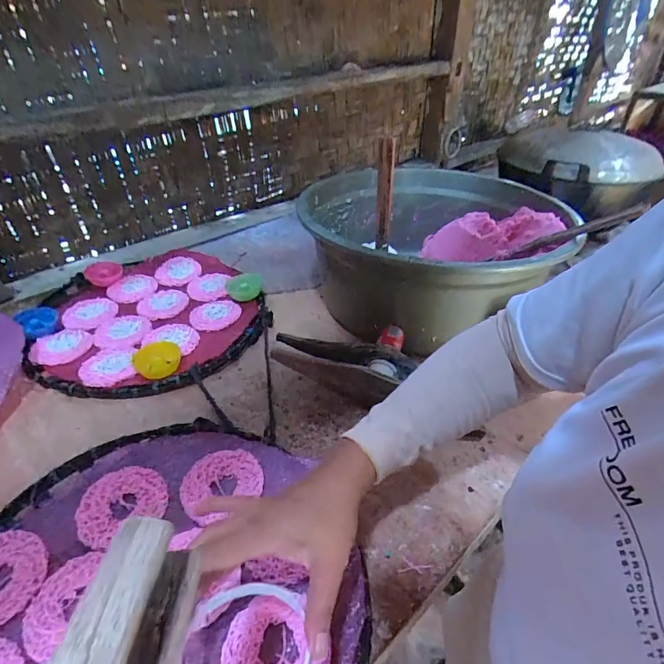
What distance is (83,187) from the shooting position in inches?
33.57

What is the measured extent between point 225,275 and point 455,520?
0.55 meters

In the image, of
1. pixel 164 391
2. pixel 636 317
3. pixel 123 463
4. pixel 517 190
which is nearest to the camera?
pixel 636 317

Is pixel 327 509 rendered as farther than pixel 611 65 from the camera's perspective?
No

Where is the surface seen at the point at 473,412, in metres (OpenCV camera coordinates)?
(0.123, 0.070, 0.363)

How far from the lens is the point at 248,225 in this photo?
1019 millimetres

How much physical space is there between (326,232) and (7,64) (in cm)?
65.7

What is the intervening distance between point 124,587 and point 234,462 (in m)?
0.30

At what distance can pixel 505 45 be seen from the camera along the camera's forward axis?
1613 millimetres

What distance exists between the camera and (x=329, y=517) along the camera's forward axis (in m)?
0.30

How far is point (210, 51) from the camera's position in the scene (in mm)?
839

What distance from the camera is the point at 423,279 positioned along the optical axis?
507 millimetres

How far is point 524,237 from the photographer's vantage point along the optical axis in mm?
636

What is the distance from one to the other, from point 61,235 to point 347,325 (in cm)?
62.3

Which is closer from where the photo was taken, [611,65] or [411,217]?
[411,217]

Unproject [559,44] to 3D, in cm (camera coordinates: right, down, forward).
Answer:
(101.4, -128.0, 186.5)

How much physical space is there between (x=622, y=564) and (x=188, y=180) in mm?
985

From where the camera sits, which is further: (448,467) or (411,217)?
(411,217)

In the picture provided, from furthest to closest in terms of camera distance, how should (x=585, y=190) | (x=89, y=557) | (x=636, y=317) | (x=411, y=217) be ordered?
(x=585, y=190) → (x=411, y=217) → (x=89, y=557) → (x=636, y=317)

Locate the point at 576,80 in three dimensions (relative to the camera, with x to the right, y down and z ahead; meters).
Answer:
(1.207, -1.243, 2.071)

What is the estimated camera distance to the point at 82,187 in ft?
2.80

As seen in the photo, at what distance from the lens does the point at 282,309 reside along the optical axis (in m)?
0.69

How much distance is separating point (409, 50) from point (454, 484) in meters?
1.34
